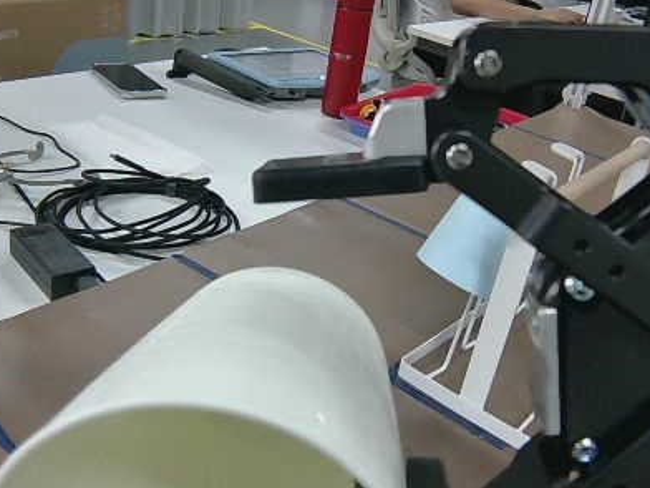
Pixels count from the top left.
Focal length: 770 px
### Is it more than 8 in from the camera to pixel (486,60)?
no

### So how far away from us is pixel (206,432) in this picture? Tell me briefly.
About 7.9 in from the camera.

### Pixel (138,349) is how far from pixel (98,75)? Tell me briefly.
That's roughly 50.8 in.

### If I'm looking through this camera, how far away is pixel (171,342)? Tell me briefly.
The depth is 5.6 in.

